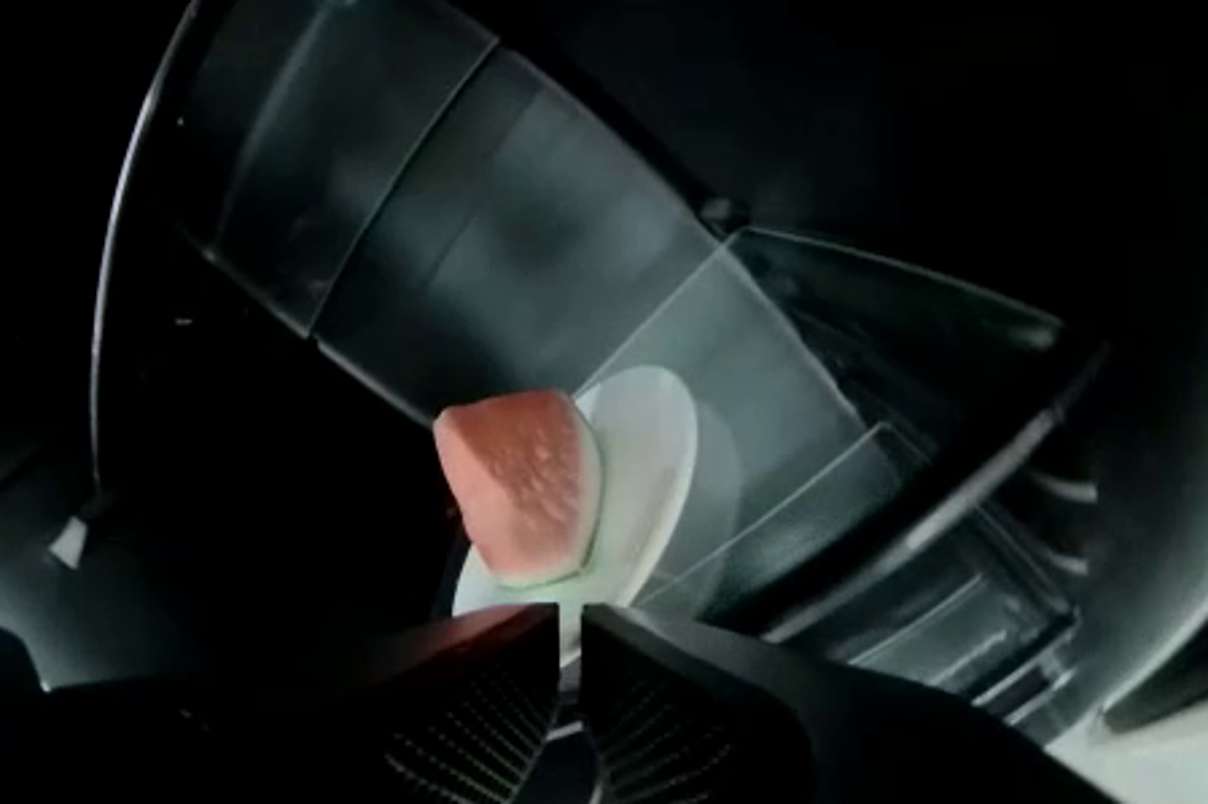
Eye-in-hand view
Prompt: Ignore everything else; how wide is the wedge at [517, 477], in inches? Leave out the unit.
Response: 2.2

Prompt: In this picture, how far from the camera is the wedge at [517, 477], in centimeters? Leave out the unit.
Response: 14.9

